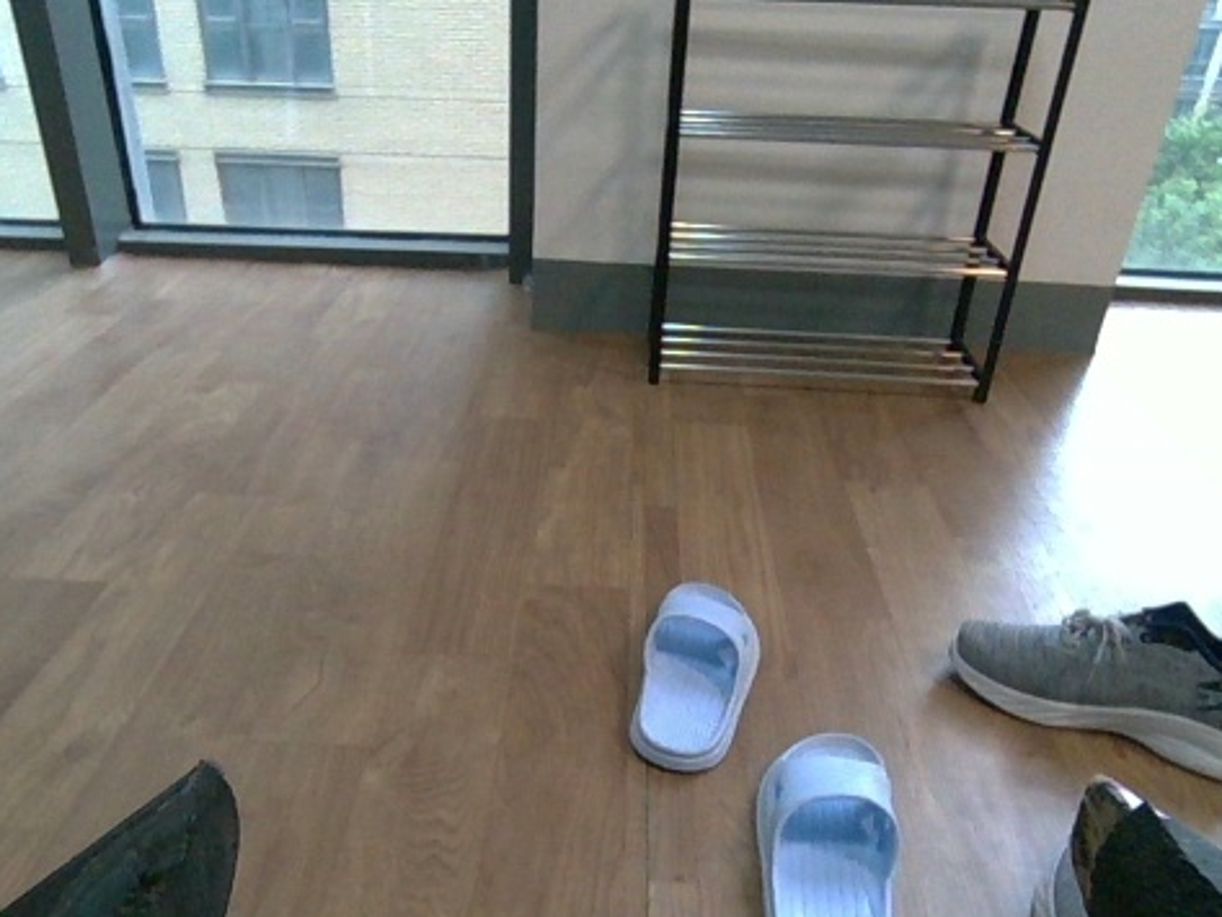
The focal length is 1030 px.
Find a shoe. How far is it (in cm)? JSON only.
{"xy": [1207, 701], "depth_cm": 82.2}
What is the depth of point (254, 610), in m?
1.018
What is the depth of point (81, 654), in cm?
94.9
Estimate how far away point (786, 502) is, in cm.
123.5
